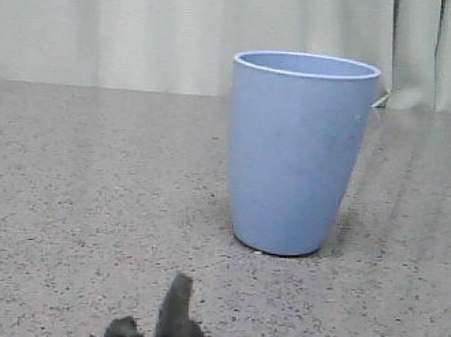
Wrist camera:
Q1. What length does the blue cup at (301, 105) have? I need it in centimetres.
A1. 12.1 cm

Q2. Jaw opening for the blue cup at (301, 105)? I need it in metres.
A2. 0.069 m

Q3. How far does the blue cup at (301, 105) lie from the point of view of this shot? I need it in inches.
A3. 13.4 in

